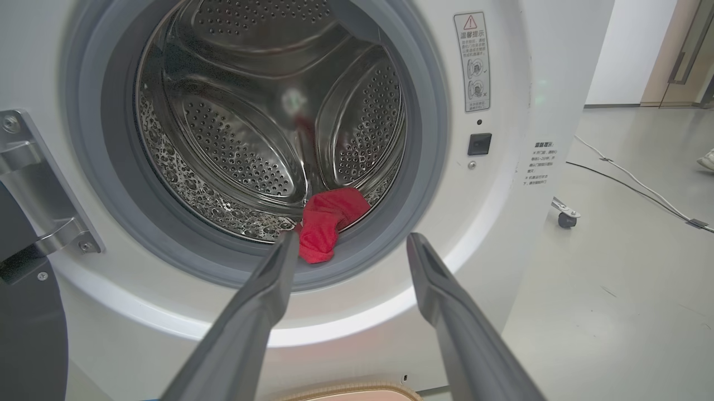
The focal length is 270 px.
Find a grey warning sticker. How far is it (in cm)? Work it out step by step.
Pixel: (472, 62)
Edge pixels: (461, 63), (489, 59)
Apparent size = √((489 - 461)² + (63 - 59)²) = 28 px
Real size ≈ 2.1 cm
Depth = focal length × real size / apparent size = 270 × 2.1 / 28 = 20.2 cm
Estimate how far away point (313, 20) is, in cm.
46.3
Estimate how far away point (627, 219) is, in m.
0.938
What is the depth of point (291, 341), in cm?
31.6
